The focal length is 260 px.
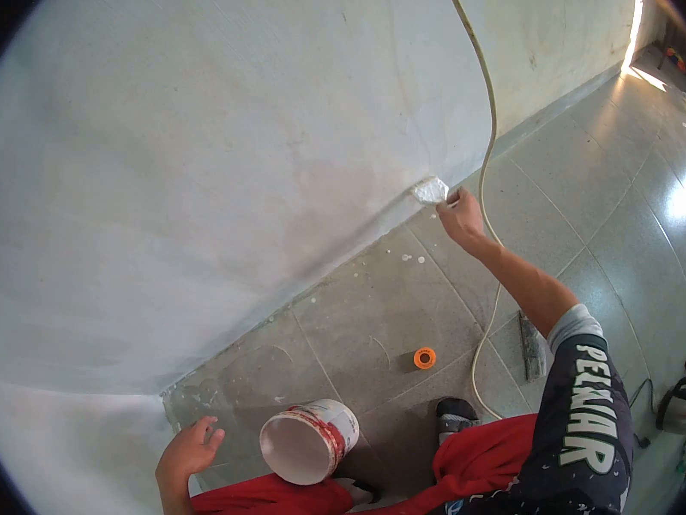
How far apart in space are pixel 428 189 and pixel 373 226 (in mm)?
168

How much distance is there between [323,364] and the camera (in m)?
0.664

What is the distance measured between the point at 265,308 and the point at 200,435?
0.424m

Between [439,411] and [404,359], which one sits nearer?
[439,411]

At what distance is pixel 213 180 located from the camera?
31.1 centimetres

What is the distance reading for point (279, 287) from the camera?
0.647 m

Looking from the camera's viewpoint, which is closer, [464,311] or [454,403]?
[454,403]

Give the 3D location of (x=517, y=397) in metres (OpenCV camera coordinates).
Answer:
(0.423, 0.341, 0.470)

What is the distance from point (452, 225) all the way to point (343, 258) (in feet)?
1.108

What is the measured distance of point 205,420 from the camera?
36.1 centimetres

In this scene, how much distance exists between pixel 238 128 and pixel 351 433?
0.641 meters

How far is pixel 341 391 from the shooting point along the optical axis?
24.69 inches

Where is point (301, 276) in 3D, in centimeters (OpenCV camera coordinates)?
(-10.6, 4.8, 66.7)

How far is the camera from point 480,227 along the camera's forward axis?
1.352 ft

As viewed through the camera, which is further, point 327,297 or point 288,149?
point 327,297

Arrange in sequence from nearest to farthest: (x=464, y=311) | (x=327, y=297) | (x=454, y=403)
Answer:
1. (x=454, y=403)
2. (x=464, y=311)
3. (x=327, y=297)

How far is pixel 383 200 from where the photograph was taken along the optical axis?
55.8 cm

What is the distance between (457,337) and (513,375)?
0.184 metres

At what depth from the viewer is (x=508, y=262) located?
1.132 ft

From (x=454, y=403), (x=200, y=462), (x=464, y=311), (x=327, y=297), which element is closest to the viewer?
(x=200, y=462)

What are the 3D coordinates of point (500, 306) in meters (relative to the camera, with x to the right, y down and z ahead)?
(0.385, 0.120, 0.552)

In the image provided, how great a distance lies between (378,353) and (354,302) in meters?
0.146

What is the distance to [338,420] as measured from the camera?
0.526 metres
